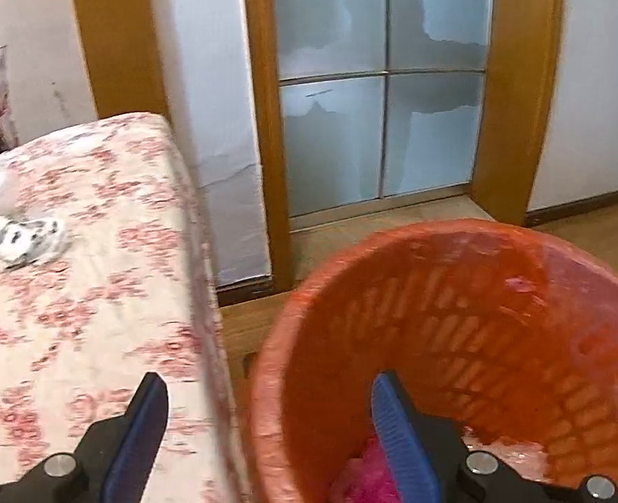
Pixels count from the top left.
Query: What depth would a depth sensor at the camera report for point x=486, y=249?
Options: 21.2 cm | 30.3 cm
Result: 30.3 cm
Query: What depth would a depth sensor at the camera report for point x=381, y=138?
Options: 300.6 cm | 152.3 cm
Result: 152.3 cm
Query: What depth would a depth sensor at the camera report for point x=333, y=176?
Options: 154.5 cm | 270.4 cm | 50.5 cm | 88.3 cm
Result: 154.5 cm
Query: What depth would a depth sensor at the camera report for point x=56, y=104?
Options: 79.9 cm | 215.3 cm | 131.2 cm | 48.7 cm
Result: 79.9 cm
